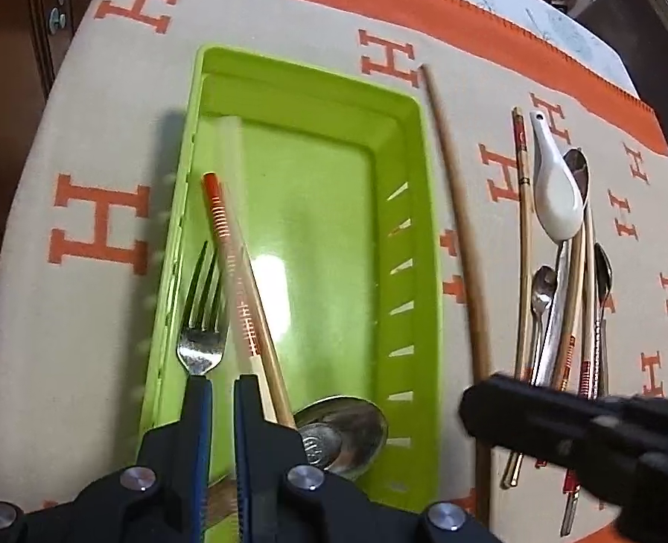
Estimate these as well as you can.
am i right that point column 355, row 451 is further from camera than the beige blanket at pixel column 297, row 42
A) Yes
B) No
B

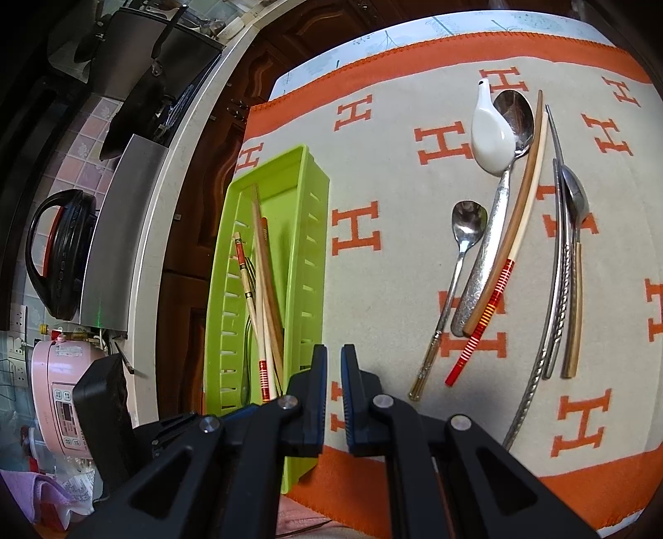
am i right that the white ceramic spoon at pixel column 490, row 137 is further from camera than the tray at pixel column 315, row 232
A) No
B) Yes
A

